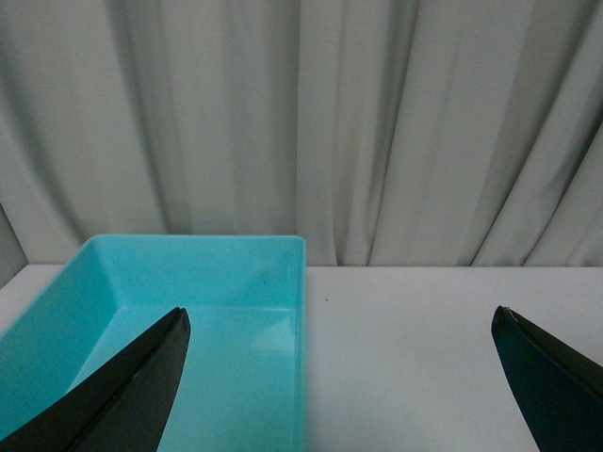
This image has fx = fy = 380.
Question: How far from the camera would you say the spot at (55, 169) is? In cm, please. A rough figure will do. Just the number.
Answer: 47

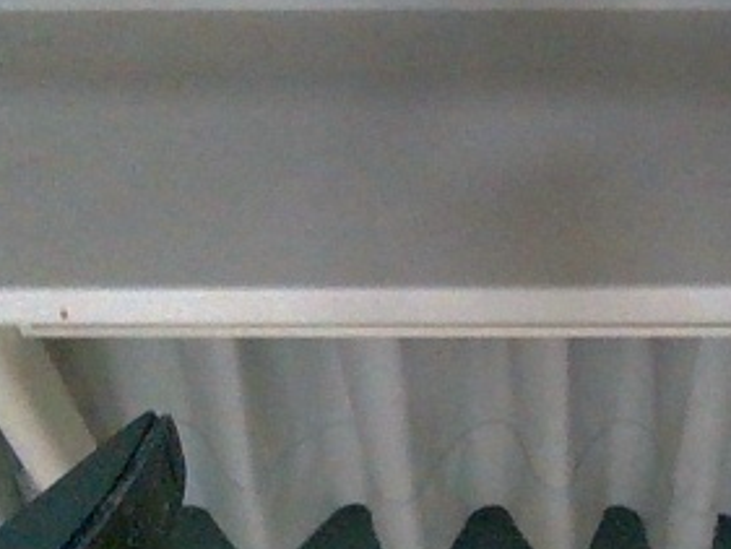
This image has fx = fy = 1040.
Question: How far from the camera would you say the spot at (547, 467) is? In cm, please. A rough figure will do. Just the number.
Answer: 82

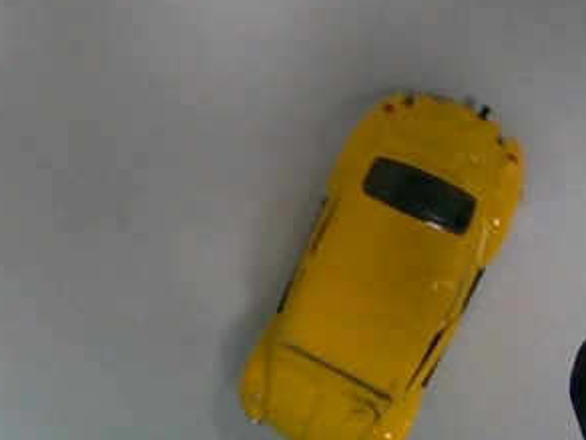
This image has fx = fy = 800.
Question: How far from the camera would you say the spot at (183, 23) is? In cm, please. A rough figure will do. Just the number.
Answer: 24

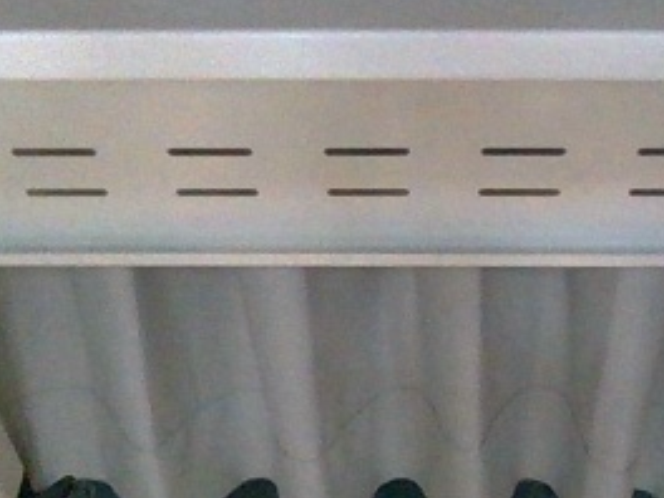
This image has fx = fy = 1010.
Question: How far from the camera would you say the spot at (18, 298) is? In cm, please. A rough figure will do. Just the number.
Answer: 71

